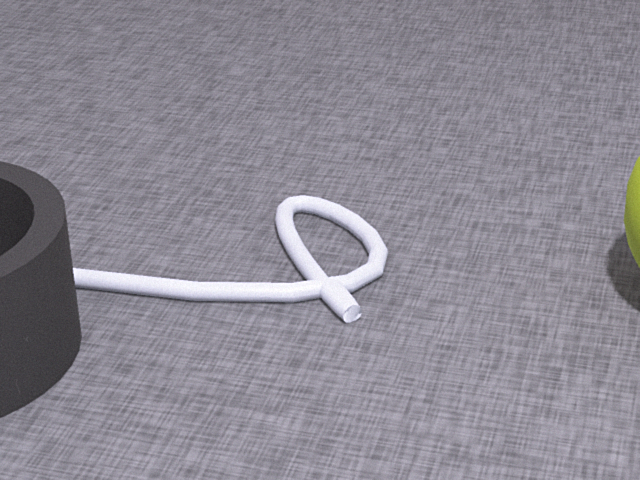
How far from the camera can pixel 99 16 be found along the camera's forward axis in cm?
72.8

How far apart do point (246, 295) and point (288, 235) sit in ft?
0.13

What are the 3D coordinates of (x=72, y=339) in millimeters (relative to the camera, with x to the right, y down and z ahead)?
(-81, 33, 451)

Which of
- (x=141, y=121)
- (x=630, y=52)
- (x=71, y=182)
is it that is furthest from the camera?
(x=630, y=52)

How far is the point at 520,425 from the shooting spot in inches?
16.50

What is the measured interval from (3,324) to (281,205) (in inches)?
5.72

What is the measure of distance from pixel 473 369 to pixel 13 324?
14.6 cm

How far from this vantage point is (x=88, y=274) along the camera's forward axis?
489 mm

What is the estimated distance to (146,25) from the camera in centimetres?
71.6

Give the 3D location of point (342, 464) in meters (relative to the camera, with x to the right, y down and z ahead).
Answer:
(0.007, 0.066, 0.405)

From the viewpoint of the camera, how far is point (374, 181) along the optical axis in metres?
0.56

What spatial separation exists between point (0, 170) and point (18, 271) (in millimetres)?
67

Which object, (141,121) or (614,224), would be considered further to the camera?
(141,121)

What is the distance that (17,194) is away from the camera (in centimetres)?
46.1

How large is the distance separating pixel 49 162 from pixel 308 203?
12.1 cm

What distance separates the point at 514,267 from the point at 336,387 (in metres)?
0.10

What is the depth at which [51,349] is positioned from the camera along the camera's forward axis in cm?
43.6

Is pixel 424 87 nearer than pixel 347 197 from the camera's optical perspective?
No

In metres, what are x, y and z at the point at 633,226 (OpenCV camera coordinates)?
(0.103, -0.004, 0.453)

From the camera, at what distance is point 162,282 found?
0.48 meters

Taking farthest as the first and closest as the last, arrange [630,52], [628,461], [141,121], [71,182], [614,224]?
[630,52] → [141,121] → [71,182] → [614,224] → [628,461]

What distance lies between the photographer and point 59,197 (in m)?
0.45

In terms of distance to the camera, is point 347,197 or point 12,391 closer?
point 12,391
